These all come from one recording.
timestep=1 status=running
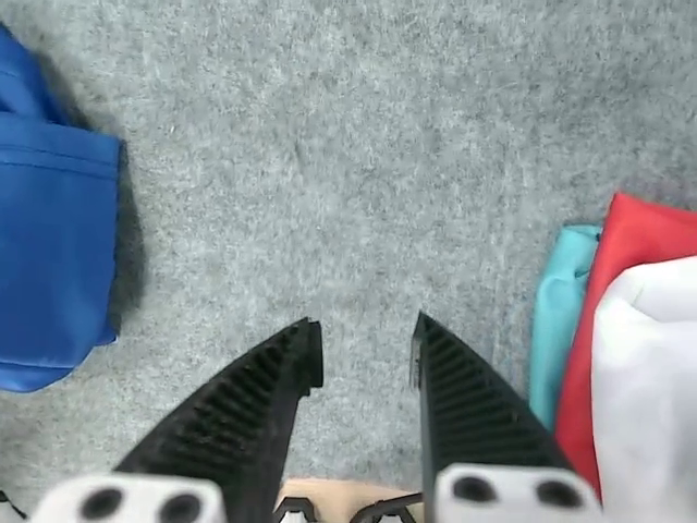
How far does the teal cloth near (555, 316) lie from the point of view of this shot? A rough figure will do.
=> about 227 mm
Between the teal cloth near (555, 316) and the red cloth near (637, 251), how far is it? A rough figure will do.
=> about 44 mm
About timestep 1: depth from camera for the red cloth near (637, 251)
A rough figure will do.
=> about 209 mm
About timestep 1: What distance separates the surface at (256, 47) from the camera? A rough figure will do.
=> about 208 mm
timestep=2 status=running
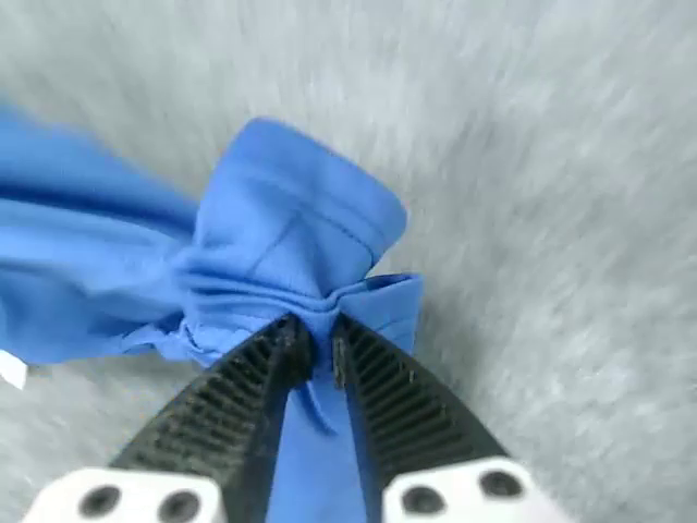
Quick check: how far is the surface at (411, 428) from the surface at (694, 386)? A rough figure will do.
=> about 185 mm
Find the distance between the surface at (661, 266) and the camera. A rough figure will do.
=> about 211 mm
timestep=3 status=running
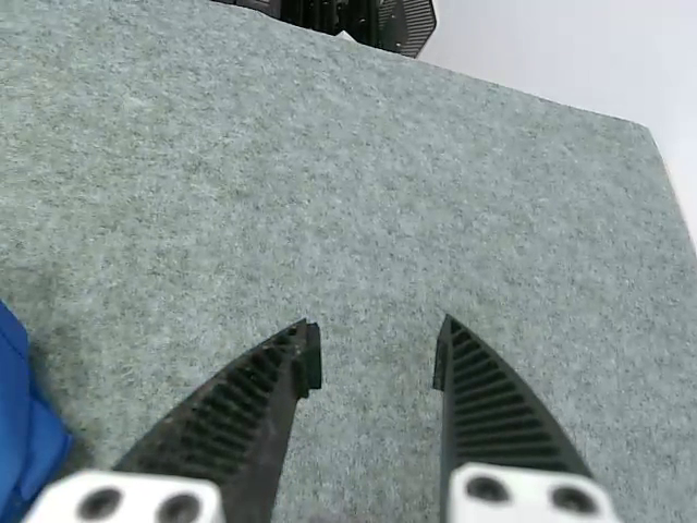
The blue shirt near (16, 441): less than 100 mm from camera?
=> no
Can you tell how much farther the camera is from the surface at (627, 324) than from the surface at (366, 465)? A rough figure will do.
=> about 86 mm
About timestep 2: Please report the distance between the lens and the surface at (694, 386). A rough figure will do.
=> about 212 mm
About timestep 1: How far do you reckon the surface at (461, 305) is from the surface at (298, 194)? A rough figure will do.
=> about 95 mm
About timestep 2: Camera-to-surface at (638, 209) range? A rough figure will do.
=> about 211 mm
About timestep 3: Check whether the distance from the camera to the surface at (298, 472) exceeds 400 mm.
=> no
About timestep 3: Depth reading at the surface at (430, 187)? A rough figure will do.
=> about 337 mm
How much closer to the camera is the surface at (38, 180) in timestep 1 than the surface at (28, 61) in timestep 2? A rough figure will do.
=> 39 mm
